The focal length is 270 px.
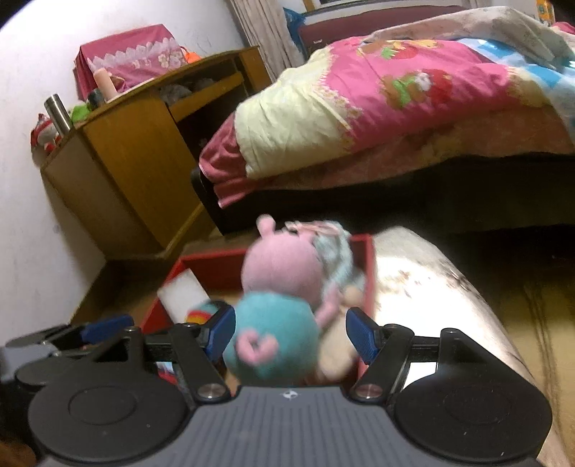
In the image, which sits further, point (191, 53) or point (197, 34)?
point (197, 34)

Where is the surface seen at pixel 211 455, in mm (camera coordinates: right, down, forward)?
(-14, 37, 36)

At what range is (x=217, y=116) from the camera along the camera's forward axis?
1.313 metres

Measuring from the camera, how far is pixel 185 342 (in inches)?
3.10

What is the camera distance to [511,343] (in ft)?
0.632

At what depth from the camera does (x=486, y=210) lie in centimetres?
37.3

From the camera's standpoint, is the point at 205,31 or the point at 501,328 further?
the point at 205,31

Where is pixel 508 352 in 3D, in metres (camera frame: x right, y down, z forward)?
(0.219, 0.103, 0.186)

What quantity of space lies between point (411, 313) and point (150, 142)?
850 millimetres

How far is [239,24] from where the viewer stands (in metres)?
2.030

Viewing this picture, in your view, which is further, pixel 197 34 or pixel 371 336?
pixel 197 34

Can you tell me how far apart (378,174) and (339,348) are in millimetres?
278

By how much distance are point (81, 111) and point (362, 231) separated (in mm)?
960

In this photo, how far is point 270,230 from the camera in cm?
24.1

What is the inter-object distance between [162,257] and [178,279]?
21.44 inches

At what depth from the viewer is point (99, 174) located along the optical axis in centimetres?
60.3

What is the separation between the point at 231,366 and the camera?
0.175 meters

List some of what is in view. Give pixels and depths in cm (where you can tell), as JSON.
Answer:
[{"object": "pig plush", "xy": [273, 334], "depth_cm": 16.7}, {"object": "white embroidered cushion", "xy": [431, 287], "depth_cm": 27.7}, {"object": "red box", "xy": [366, 265]}]
